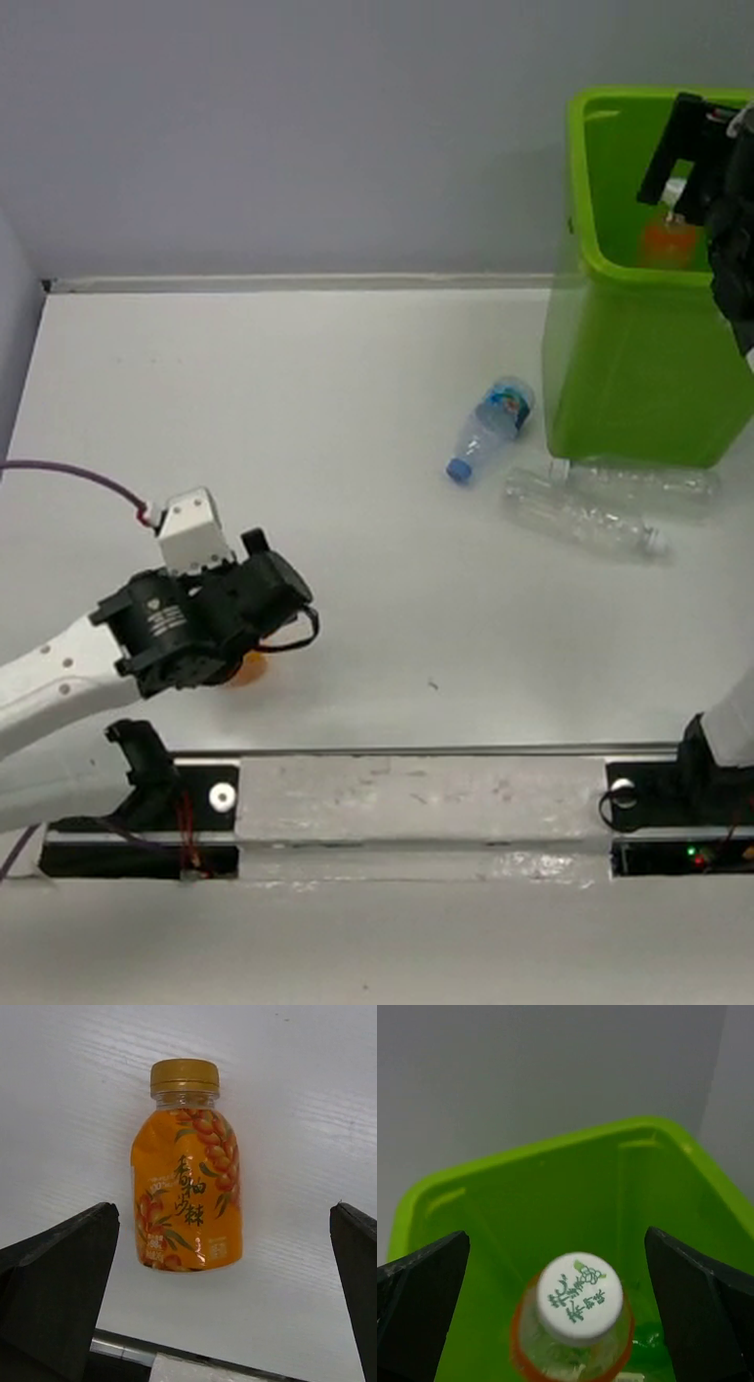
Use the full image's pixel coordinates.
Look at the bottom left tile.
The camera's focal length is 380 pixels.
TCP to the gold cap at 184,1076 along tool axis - 0.090 m.
